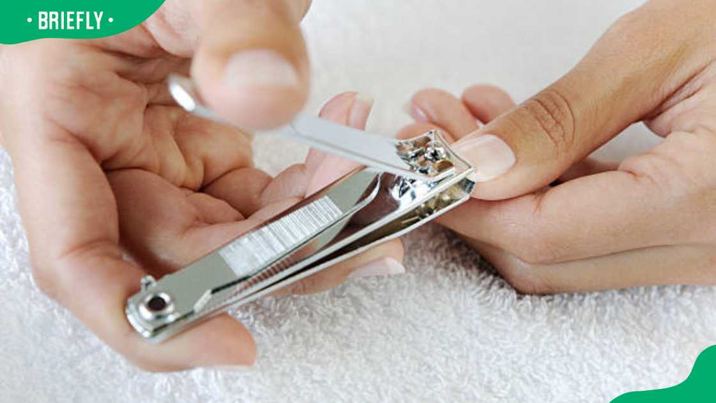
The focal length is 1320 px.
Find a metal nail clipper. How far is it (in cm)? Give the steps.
Pixel: (309, 222)
Endpoints: (128, 317), (449, 148)
Size in the image = sqrt((449 - 128)**2 + (317 - 148)**2) = 363 px
True size ~ 7.7 cm
Distance from the camera = focal length * true size / size in the image = 1320 * 7.7 / 363 = 28.0 cm
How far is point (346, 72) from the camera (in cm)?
39.8
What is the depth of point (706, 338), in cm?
32.9
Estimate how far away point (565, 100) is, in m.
0.315
